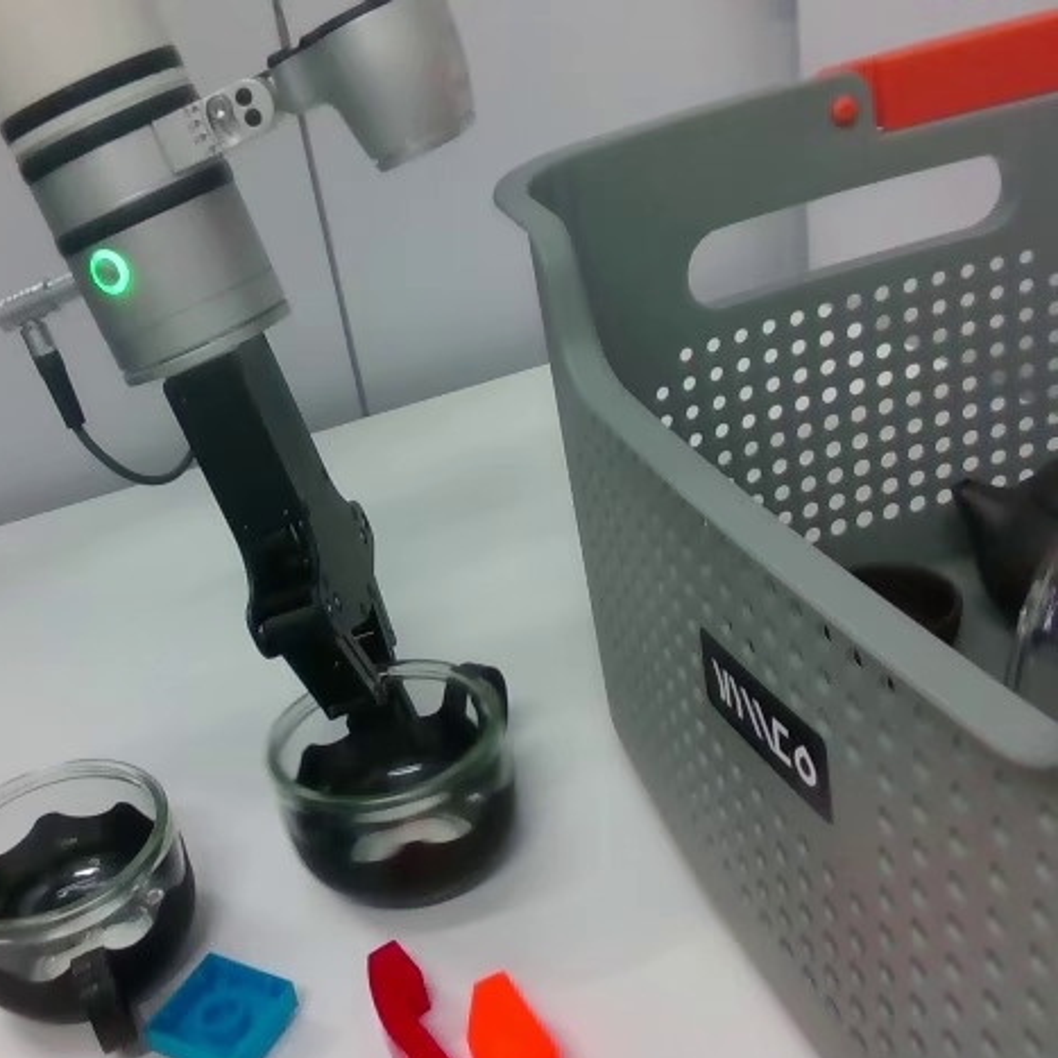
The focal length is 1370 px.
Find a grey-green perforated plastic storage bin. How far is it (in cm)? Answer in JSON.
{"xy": [778, 436], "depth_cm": 48.4}
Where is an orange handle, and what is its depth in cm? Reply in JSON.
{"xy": [995, 66], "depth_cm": 44.0}
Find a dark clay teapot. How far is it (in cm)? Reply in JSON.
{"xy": [1009, 519], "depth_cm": 47.2}
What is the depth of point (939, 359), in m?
0.488
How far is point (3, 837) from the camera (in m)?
0.433
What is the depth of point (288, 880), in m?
0.442
